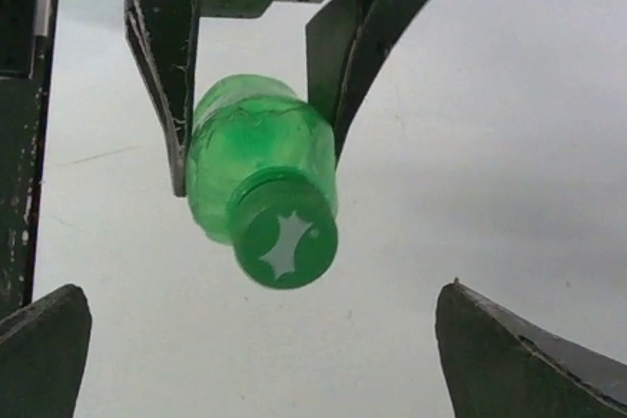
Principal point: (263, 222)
> Roughly where is the green bottle relative to the camera, in centimeters? Use x right, y up, z forward for the axes and give x, y, z.
(-0.1, 2.2, 20.6)
